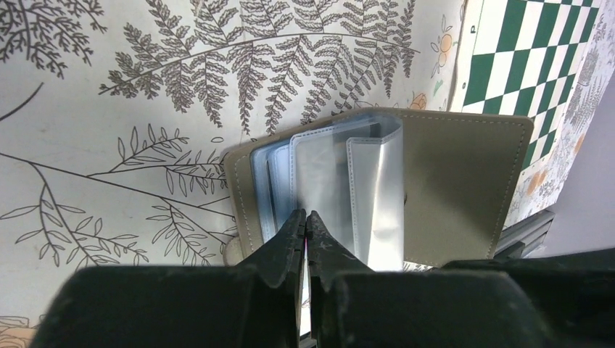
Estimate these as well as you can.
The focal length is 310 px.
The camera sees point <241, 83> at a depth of 0.121 meters.
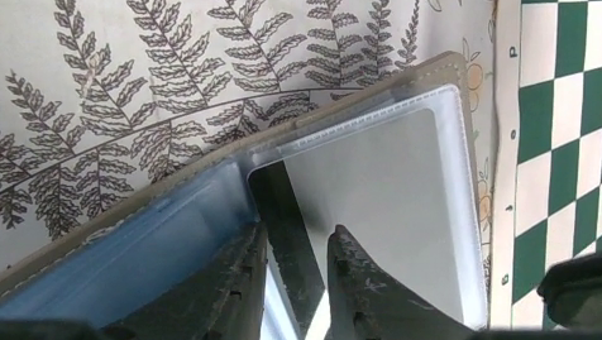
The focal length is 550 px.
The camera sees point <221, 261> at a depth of 0.113 meters.
